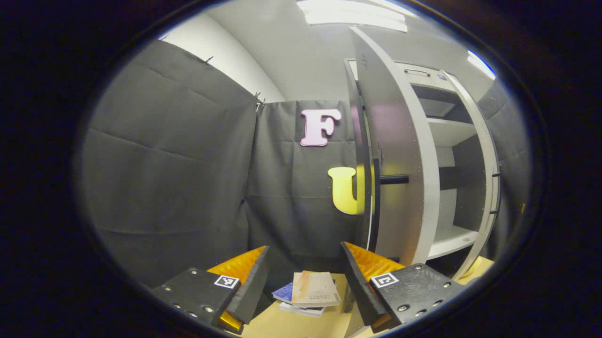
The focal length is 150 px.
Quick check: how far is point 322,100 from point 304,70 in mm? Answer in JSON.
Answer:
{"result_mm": 1537}
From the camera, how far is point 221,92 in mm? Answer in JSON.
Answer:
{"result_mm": 756}
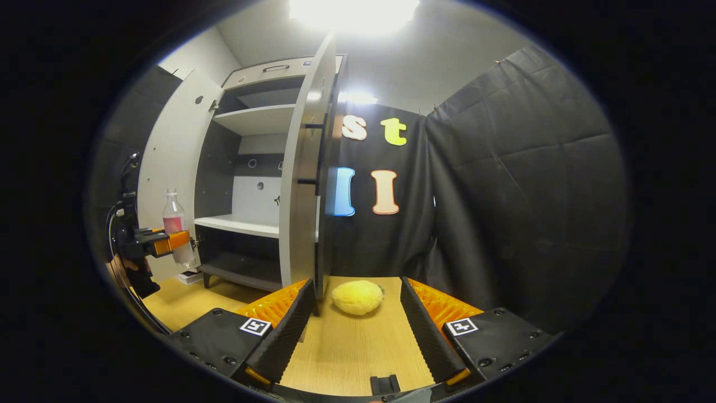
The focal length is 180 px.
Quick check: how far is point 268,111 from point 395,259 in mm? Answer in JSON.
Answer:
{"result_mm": 1153}
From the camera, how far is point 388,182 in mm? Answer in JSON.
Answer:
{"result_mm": 1098}
